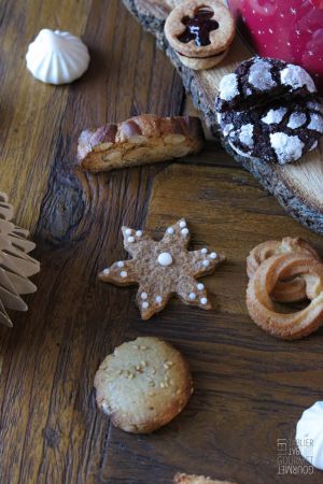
Is the breadth of the white meringue cookie at x=57, y=57 smaller than 22 mm?
1: No
2: Yes
1

Determine whether the round sugar cookie at x=143, y=385 is narrower than 90 mm.
1: No
2: Yes
2

how wide would u say the star-shaped cinnamon cookie at x=163, y=269 is
1: 286 mm
2: 63 mm
3: 134 mm
2

What's the distance between the star-shaped cinnamon cookie at x=163, y=269 and the biscotti slice at x=139, y=142?
1: 77 mm
2: 118 mm
1

What is the distance between the round sugar cookie at x=143, y=385 and the white meringue cookie at x=57, y=57, measured point to point?
1: 443 mm
2: 222 mm
2

Which one is closer up, the white meringue cookie at x=57, y=57 or the round sugar cookie at x=143, y=385?
1: the white meringue cookie
2: the round sugar cookie
2

